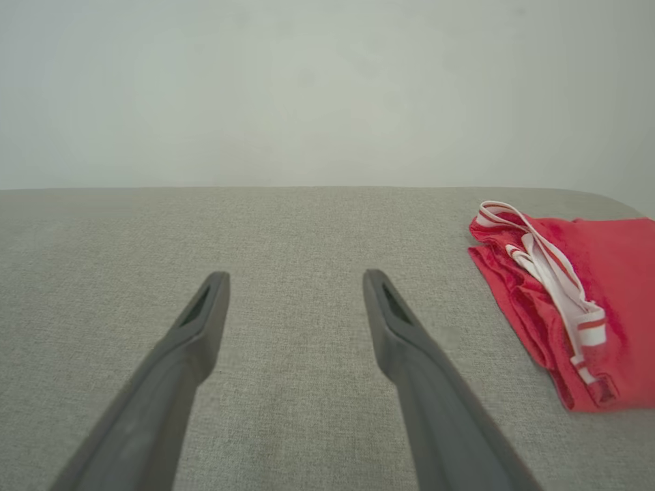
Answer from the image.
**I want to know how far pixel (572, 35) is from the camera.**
The depth at pixel (572, 35) is 52.1 centimeters.

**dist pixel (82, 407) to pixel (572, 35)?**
The estimated distance from pixel (572, 35) to pixel (82, 407) is 73.6 centimeters.

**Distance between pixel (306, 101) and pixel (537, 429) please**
Straight-line distance, pixel (306, 101) to pixel (537, 429): 55.1 centimeters.

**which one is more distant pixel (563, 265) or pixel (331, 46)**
Out of pixel (563, 265) and pixel (331, 46), the one further from the camera is pixel (331, 46).

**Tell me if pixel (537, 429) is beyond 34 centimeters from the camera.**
no

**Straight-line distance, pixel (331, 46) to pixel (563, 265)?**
The Euclidean distance from pixel (331, 46) to pixel (563, 265) measures 46.6 centimeters.

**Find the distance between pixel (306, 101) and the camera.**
The range from the camera to pixel (306, 101) is 58.1 centimeters.

